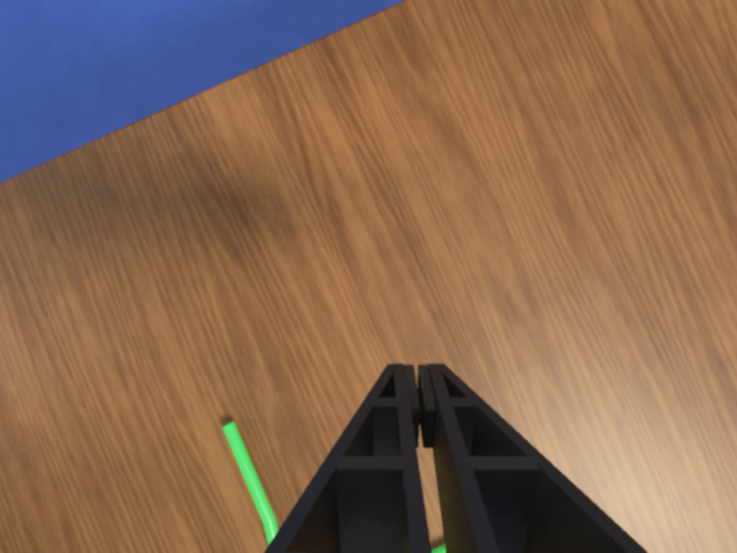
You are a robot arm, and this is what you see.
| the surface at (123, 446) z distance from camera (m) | 0.210 |
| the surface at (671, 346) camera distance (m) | 0.205 |
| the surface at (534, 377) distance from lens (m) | 0.206 |
